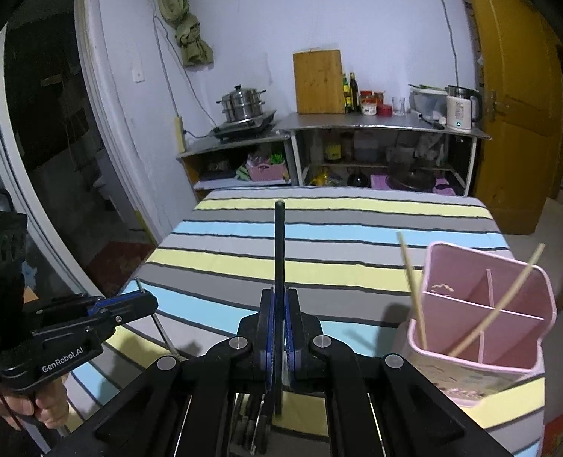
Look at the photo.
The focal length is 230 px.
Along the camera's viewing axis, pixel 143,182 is 1.145 metres out.
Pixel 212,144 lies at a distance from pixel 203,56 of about 0.737 metres.
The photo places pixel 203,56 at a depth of 1.243 metres.
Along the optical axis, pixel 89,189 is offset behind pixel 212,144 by 1.117 metres.
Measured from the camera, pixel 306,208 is 0.509 metres away.
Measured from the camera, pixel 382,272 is 0.327 metres away.
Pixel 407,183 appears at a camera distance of 1.139 metres.
